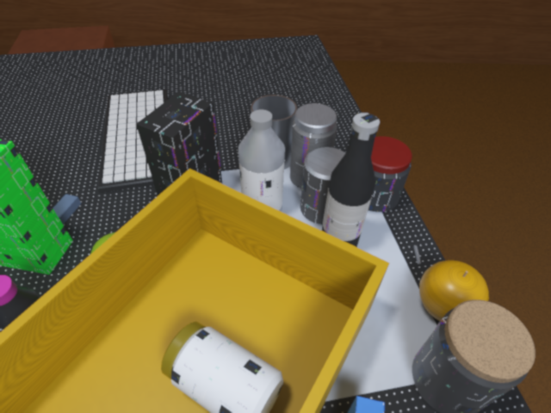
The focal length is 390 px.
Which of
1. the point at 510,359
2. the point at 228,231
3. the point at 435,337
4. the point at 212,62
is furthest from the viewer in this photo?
the point at 212,62

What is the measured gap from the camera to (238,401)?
39.2 centimetres

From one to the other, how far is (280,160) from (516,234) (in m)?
1.568

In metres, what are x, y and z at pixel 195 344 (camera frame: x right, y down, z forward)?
(-0.088, 0.152, 0.425)

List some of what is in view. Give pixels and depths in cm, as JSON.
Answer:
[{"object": "bottle", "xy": [262, 162], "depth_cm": 54.7}, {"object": "keyboard", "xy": [125, 141], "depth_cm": 75.4}, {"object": "jar", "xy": [219, 372], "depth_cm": 40.6}]

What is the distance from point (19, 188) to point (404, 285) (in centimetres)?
53.6

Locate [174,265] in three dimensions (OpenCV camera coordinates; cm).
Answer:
(-15.2, 8.8, 58.1)

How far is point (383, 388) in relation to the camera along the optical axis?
47.1 cm

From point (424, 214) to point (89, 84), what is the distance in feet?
4.759

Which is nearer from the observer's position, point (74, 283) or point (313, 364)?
point (74, 283)

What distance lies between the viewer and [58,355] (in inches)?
17.95

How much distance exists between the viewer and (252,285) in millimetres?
560

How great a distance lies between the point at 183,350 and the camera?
1.383 feet

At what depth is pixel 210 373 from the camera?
1.334 feet

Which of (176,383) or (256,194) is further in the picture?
(256,194)

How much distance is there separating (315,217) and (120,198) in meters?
0.339

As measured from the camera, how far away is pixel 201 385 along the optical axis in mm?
407

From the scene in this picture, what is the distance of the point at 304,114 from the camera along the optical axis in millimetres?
611
